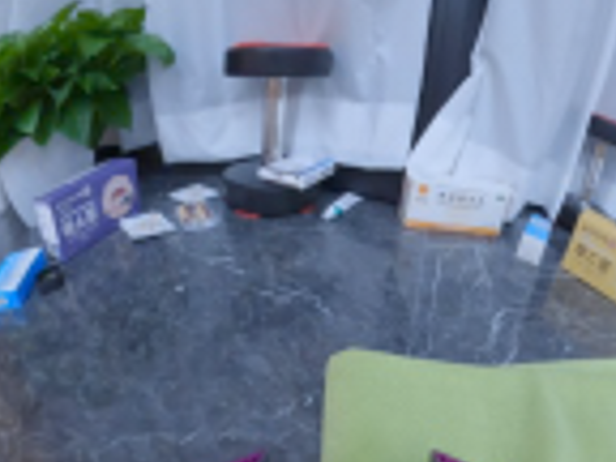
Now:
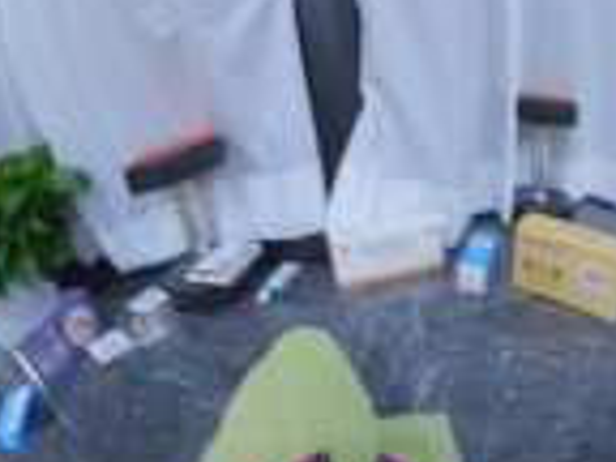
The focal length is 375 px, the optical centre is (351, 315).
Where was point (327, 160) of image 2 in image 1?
[423, 108]
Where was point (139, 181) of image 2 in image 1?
[240, 63]
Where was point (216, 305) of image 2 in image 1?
[274, 211]
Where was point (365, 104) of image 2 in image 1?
[472, 72]
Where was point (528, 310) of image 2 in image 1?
[574, 289]
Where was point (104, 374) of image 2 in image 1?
[137, 249]
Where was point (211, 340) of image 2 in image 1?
[271, 239]
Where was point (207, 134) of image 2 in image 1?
[321, 45]
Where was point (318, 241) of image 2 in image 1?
[394, 178]
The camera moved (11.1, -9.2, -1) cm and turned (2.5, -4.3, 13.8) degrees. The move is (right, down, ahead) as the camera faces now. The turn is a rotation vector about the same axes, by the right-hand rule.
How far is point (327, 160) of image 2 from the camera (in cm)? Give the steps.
Match in image 1: (423, 108)
Lens distortion: too large to triangulate
Estimated depth ≈ 53.4 cm
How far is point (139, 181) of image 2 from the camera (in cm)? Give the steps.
Match in image 1: (240, 63)
Lens distortion: too large to triangulate
Estimated depth ≈ 44.4 cm
